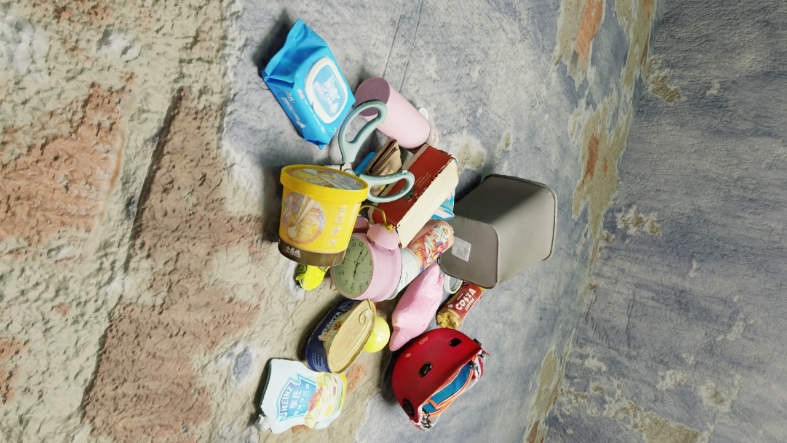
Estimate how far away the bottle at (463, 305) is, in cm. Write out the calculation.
Opposite edges: (474, 284), (442, 327)
Physical size parallel to the image plane ≈ 12.9 cm
Apparent size = √((474 - 442)² + (327 - 284)²) = 54 px
Focal length ≈ 560 px
Depth = focal length · physical size / apparent size = 560 · 12.9 / 54 = 133.8 cm
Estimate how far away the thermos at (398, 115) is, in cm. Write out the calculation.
Opposite edges: (363, 81), (435, 147)
Physical size parallel to the image plane ≈ 16.2 cm
Apparent size = √((435 - 363)² + (147 - 81)²) = 98 px
Depth = focal length · physical size / apparent size = 560 · 16.2 / 98 = 92.6 cm
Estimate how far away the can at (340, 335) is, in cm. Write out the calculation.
Opposite edges: (363, 300), (317, 371)
Physical size parallel to the image plane ≈ 13.9 cm
Apparent size = √((363 - 317)² + (371 - 300)²) = 85 px
Depth = focal length · physical size / apparent size = 560 · 13.9 / 85 = 91.6 cm
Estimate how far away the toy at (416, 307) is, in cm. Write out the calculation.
Opposite edges: (439, 267), (389, 350)
Physical size parallel to the image plane ≈ 19.4 cm
Apparent size = √((439 - 389)² + (350 - 267)²) = 97 px
Depth = focal length · physical size / apparent size = 560 · 19.4 / 97 = 112.0 cm
